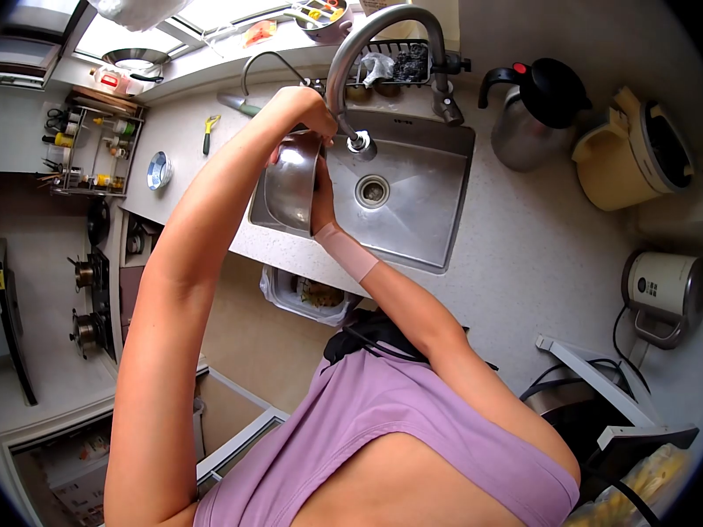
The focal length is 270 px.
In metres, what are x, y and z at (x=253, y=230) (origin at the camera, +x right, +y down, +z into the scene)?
(-0.271, -0.090, 0.711)

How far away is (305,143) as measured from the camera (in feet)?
1.105

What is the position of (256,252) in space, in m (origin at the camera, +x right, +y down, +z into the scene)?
(-0.262, -0.031, 0.713)

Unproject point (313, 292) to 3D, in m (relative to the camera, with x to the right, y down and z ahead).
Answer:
(-0.123, 0.094, 0.870)

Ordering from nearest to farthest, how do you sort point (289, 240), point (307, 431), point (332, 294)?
point (307, 431)
point (289, 240)
point (332, 294)

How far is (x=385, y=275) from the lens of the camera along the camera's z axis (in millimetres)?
377

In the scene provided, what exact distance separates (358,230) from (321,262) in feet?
0.845

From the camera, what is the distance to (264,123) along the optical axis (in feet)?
0.699

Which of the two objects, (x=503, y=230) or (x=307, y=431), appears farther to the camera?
(x=503, y=230)

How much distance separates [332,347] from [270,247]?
32.6 cm

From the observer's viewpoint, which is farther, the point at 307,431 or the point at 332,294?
the point at 332,294

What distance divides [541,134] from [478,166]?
199 mm

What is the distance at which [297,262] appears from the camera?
0.677m

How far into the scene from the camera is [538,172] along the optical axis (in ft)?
1.557

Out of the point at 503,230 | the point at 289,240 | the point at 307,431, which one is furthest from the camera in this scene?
the point at 289,240

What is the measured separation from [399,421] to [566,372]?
1.812 ft

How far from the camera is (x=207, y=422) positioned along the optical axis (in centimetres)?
203.3

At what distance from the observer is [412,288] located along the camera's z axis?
14.34 inches

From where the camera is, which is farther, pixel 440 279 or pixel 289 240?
pixel 289 240

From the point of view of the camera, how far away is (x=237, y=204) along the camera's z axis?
0.669 ft

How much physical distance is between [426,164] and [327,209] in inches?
21.79

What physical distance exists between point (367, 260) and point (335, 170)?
1.971ft

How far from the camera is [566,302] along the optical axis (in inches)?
18.66
